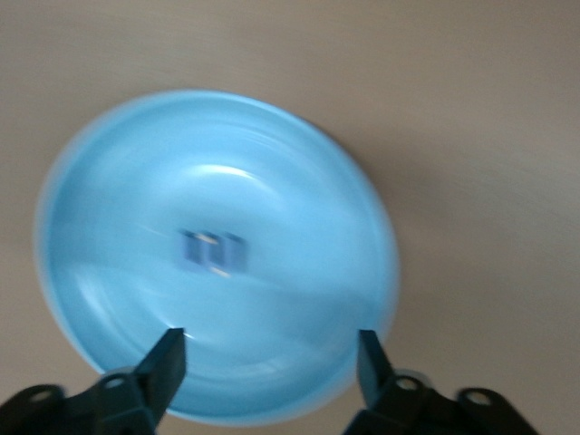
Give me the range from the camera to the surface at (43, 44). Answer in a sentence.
From the viewpoint of this photo, the surface at (43, 44) is 192 millimeters away.
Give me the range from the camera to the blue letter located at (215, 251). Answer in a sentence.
From the viewpoint of this photo, the blue letter located at (215, 251) is 212 millimeters away.
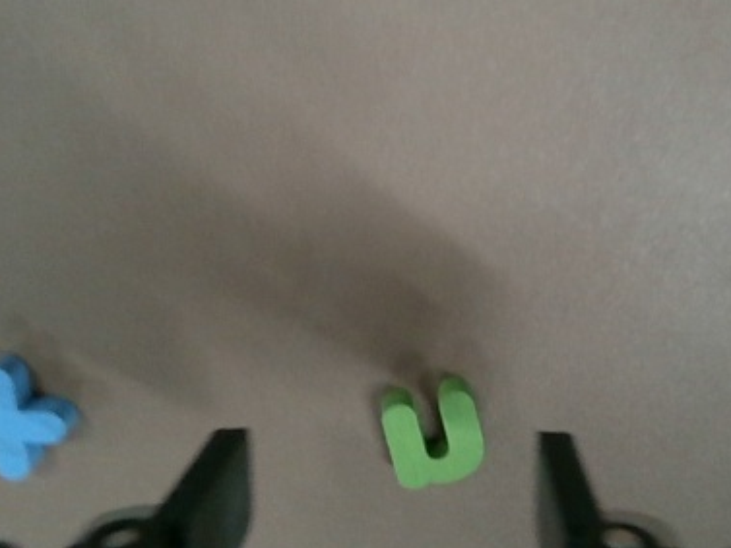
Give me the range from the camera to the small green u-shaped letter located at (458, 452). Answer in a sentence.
From the viewpoint of this photo, the small green u-shaped letter located at (458, 452) is 186 millimeters away.
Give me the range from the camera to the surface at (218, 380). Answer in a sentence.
From the viewpoint of this photo, the surface at (218, 380) is 193 millimeters away.
